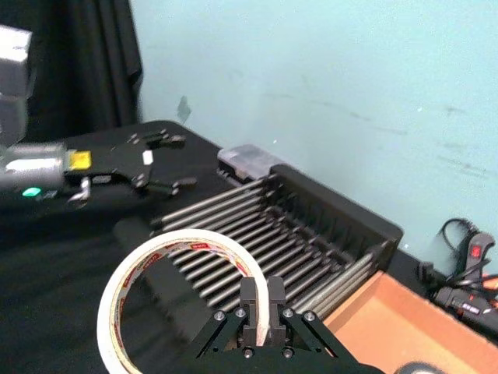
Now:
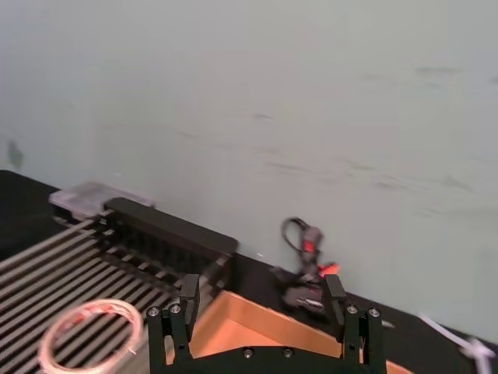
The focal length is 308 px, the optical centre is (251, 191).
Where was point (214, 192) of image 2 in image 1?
[373, 175]
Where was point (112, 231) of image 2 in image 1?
[273, 191]
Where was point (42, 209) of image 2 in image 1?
[205, 160]
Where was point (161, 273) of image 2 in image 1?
[313, 240]
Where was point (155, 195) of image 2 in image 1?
[307, 166]
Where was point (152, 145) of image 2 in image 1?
[318, 120]
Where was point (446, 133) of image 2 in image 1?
out of view
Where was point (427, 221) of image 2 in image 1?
out of view
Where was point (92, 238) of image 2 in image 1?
[257, 195]
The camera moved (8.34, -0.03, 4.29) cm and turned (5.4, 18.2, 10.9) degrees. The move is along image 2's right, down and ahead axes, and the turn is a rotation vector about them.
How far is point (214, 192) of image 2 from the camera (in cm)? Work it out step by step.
In image 1: (373, 175)
Lens distortion: small
Corrected for the turn = (373, 175) rotated by (-5.4, -18.2, -10.9) degrees = (268, 192)
Disparity in x = 268 − 214 = 54 px
Pixels from centre = 268 − 251 = 17 px
Depth = (focal length × move right − pixels from centre × move ahead) / disparity = (308 × 8.34 − 17 × 4.29) / 54 = (2568.72 − 72.93) / 54 = 2495.79 / 54 = 46.2 cm
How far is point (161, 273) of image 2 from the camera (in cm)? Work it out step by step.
In image 1: (313, 240)
Lens distortion: small
Corrected for the turn = (313, 240) rotated by (-5.4, -18.2, -10.9) degrees = (226, 266)
Disparity in x = 226 − 161 = 65 px
Pixels from centre = 226 − 251 = -25 px
Depth = (focal length × move right − pixels from centre × move ahead) / disparity = (308 × 8.34 − (-25) × 4.29) / 65 = (2568.72 − (-107.25)) / 65 = 2675.97 / 65 = 41.2 cm
